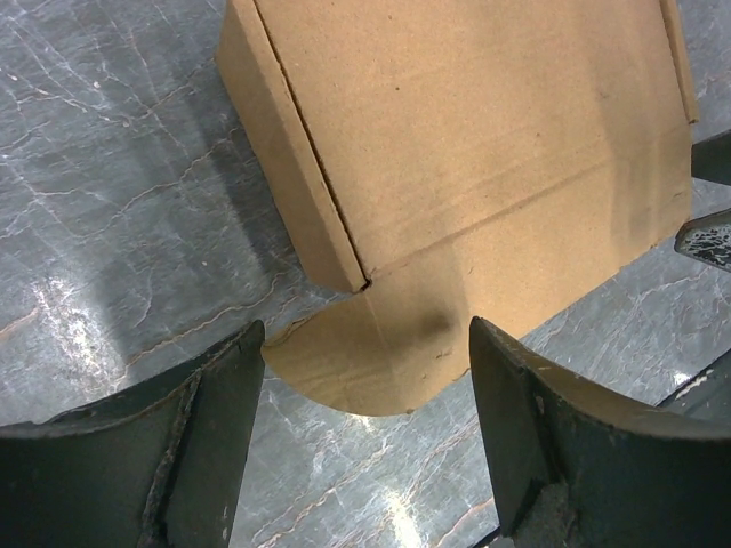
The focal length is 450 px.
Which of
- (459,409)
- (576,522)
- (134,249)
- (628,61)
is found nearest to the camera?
(576,522)

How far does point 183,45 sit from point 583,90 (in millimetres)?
149

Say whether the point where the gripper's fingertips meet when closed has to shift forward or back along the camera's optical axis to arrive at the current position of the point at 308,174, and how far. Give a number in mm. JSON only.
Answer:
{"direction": "back", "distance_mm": 19}

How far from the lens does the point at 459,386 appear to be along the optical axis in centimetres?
21.9

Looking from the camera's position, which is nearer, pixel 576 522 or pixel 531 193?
pixel 576 522

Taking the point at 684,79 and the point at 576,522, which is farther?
the point at 684,79

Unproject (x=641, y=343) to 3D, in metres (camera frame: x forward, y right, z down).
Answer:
(0.276, 0.167, 0.042)

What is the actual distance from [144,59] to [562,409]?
0.168 meters

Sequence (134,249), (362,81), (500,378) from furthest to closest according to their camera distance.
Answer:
(134,249) → (362,81) → (500,378)

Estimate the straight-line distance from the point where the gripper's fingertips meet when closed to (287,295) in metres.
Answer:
0.046

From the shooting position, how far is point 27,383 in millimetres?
145

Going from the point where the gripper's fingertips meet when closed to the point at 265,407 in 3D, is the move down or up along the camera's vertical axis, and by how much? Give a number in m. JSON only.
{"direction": "down", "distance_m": 0.033}

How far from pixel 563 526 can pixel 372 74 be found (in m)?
0.125

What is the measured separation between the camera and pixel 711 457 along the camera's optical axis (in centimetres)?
4.6

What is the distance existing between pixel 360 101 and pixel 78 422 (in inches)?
4.26

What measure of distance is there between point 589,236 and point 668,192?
5.5cm

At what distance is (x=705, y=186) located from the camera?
0.297 meters

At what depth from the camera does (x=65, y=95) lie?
0.145 m

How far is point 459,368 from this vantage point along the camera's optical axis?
0.158 m

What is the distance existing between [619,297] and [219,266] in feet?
0.746

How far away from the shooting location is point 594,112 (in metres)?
0.172

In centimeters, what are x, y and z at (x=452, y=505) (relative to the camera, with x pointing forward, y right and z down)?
(22.0, 4.0, 11.4)

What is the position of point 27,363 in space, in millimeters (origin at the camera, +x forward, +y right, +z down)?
(145, -113, 29)

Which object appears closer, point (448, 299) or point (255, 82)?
point (255, 82)

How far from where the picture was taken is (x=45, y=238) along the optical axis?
14.5cm

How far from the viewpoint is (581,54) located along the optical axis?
170mm

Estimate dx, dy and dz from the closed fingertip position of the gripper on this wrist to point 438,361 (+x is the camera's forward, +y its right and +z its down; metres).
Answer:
(0.004, 0.025, 0.010)
